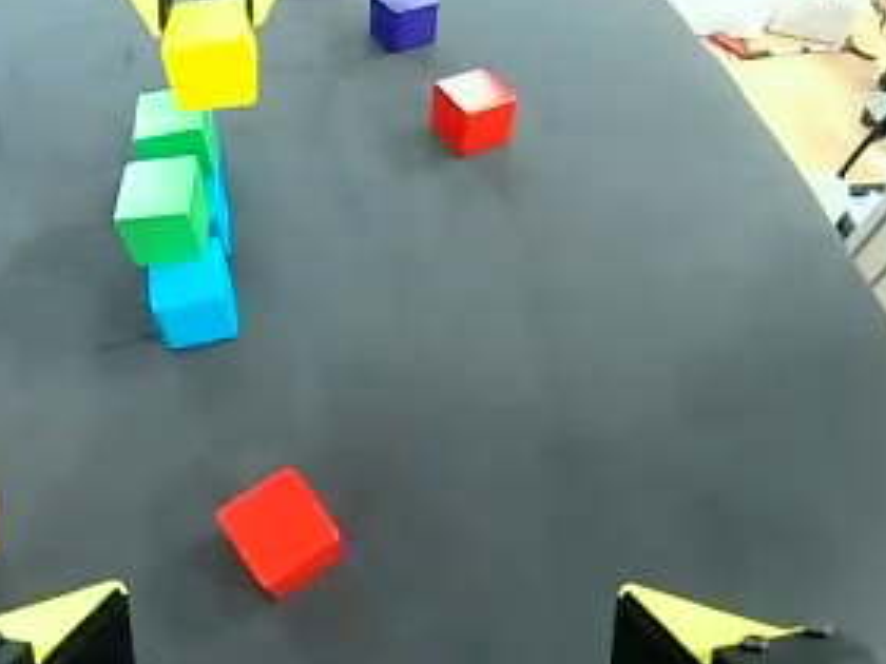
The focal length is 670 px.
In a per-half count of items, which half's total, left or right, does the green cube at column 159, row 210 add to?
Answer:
left
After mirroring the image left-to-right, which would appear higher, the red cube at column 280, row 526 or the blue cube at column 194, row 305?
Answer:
the blue cube
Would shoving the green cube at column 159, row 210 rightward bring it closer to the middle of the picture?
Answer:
yes
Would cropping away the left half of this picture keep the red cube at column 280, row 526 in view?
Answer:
no
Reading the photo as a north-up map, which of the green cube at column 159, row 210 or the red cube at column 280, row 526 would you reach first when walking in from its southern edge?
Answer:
the red cube
